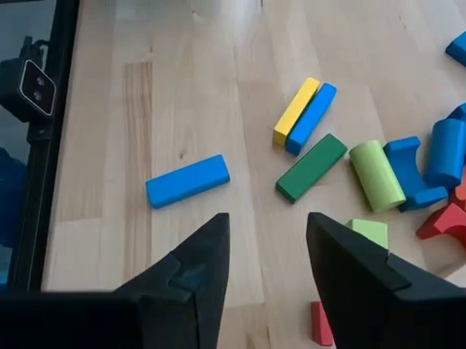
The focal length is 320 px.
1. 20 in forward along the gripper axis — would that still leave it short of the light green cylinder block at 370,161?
No.
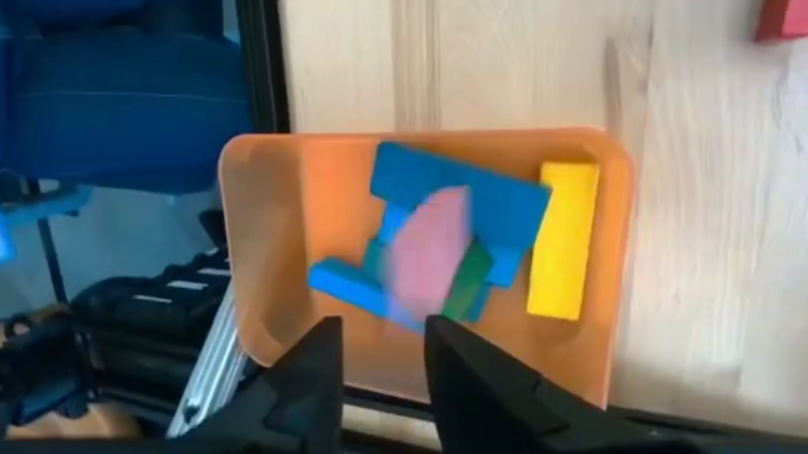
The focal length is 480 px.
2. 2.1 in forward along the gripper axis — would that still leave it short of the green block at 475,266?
Yes.
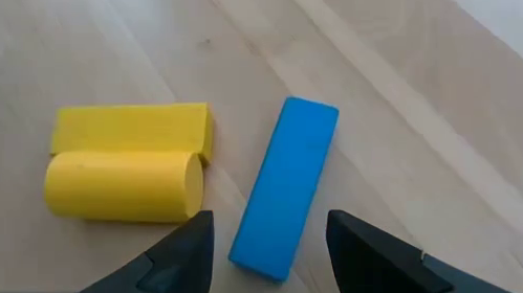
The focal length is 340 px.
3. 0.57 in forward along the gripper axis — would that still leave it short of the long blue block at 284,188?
Yes.
